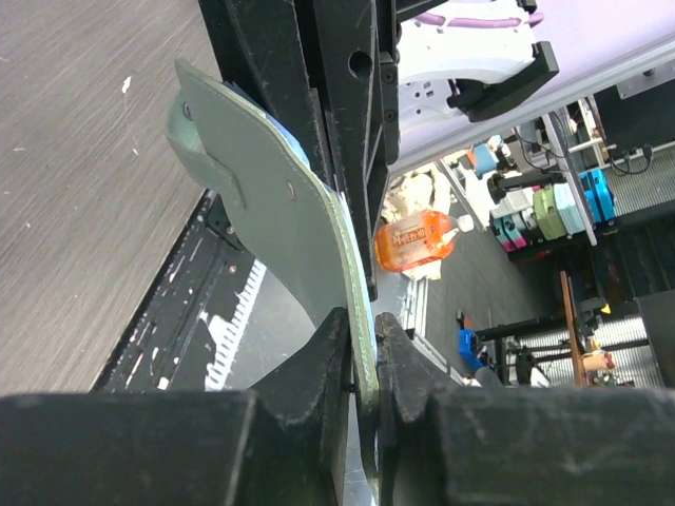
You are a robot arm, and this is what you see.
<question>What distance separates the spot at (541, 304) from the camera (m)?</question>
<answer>5.84 m</answer>
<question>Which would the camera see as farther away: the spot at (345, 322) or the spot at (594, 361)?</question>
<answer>the spot at (594, 361)</answer>
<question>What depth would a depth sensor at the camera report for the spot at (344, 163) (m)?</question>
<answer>0.16 m</answer>
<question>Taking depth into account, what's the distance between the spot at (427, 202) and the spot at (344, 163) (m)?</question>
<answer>0.91 m</answer>
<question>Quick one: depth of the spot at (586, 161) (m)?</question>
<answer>4.78 m</answer>
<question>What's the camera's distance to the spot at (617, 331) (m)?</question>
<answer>3.73 m</answer>
